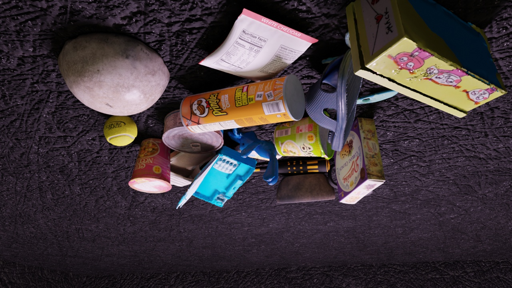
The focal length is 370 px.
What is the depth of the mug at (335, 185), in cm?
96.9
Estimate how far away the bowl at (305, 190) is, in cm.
102.1
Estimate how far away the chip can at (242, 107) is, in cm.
64.4
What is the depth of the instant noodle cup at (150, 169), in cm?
86.9
